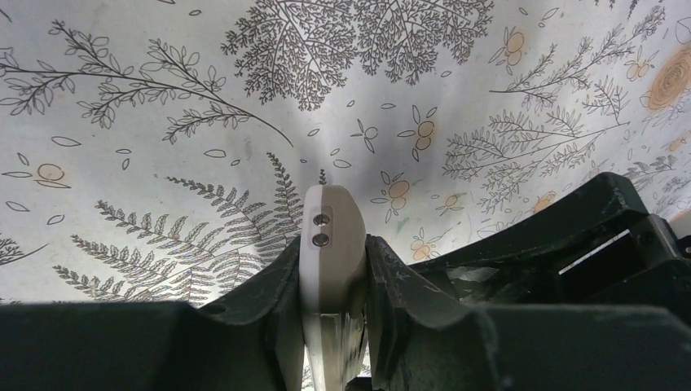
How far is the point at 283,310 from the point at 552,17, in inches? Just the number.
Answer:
7.6
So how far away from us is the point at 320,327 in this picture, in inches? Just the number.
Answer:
4.1
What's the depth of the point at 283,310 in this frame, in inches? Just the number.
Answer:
2.9
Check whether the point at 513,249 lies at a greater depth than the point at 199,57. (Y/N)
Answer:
Y
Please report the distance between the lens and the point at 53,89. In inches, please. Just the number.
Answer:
4.6
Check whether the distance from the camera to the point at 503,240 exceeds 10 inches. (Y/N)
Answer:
N
